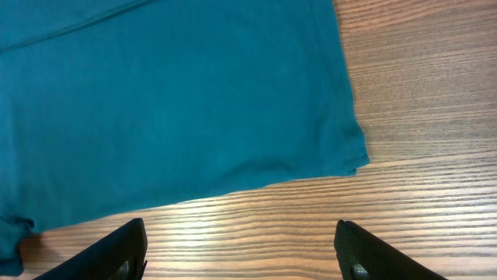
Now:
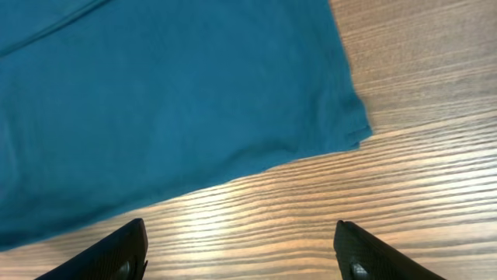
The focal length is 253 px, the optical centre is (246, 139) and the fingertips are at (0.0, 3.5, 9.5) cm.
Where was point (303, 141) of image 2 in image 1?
[304, 162]
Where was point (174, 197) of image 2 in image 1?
[169, 204]
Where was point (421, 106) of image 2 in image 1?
[416, 141]
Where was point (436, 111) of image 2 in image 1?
[430, 147]
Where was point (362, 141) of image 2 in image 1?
[358, 168]
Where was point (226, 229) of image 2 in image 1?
[217, 240]
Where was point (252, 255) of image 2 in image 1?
[241, 269]
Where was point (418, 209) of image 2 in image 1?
[405, 238]
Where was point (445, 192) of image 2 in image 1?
[432, 224]
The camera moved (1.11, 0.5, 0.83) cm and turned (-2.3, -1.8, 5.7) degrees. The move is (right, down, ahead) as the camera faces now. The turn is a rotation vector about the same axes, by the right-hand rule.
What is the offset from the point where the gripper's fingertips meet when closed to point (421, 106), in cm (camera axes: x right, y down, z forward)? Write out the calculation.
Match in image 1: (416, 141)
Lens distortion: small
With the camera's turn undone = (416, 141) rotated by (2.3, 1.8, -5.7) degrees = (427, 113)
Parallax in y = 113 - 106 = 7 px, too small to triangulate
Depth by eye ≈ 21.2 cm
Right of the camera ≈ 14.9 cm
Down from the camera ≈ -2.7 cm
From the fingertips = (right, down, depth) - fingertips = (14.9, -2.7, 21.2) - (0.0, 3.5, 9.5) = (14.9, -6.2, 11.7) cm
Between the fingers? no
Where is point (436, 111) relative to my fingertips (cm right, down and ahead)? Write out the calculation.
Match in image 1: (430, 147)
Lens distortion: small
With the camera's turn undone = (430, 147) rotated by (2.3, 1.8, -5.7) degrees = (442, 118)
Parallax in y = 118 - 111 = 7 px, too small to triangulate
Depth by eye ≈ 21.1 cm
Right of the camera ≈ 16.1 cm
Down from the camera ≈ -2.3 cm
From the fingertips = (right, down, depth) - fingertips = (16.1, -2.3, 21.1) - (0.0, 3.5, 9.5) = (16.1, -5.8, 11.6) cm
Between the fingers? no
